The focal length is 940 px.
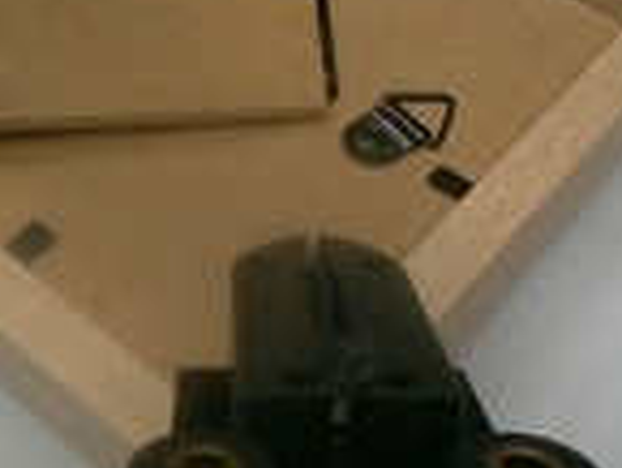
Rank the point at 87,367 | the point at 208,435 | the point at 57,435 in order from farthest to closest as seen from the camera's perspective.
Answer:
the point at 57,435
the point at 87,367
the point at 208,435

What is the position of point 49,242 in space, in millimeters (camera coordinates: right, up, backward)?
(-37, -1, -128)

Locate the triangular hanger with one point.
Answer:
(401,126)

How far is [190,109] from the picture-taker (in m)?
0.141

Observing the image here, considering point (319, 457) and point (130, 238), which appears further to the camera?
point (130, 238)

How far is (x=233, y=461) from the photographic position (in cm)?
6.9

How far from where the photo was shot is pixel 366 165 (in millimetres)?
139

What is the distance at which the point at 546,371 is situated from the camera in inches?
5.96

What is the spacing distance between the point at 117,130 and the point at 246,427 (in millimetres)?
79

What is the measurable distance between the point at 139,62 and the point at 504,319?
0.072 metres

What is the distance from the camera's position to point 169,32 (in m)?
0.151

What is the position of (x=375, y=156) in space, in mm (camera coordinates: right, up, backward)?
(9, 11, -140)

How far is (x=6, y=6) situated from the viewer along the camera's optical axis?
0.151 m

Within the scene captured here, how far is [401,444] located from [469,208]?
6.4cm

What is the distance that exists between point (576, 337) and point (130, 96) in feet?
0.266

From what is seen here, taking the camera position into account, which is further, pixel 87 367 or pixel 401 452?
pixel 87 367

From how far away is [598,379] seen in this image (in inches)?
5.95

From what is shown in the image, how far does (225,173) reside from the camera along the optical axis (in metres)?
0.137
